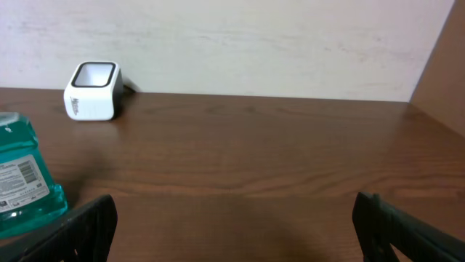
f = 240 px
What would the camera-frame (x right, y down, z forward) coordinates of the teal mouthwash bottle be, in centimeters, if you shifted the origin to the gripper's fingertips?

(-20.6, 3.8, 14.9)

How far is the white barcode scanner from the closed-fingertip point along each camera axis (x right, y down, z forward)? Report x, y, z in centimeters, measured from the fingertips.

(-26.0, -10.1, 34.7)

